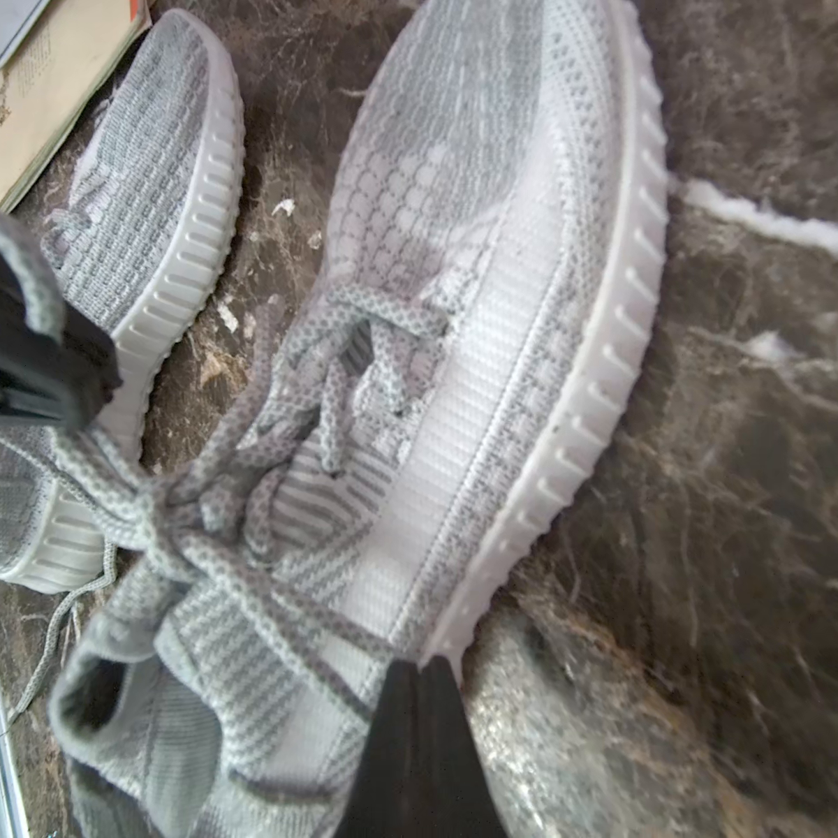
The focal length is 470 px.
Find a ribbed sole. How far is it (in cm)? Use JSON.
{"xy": [593, 397], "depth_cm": 10.6}
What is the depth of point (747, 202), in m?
0.114
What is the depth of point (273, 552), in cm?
10.1
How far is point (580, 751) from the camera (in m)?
0.122
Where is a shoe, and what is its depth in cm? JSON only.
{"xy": [403, 446], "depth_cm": 10.7}
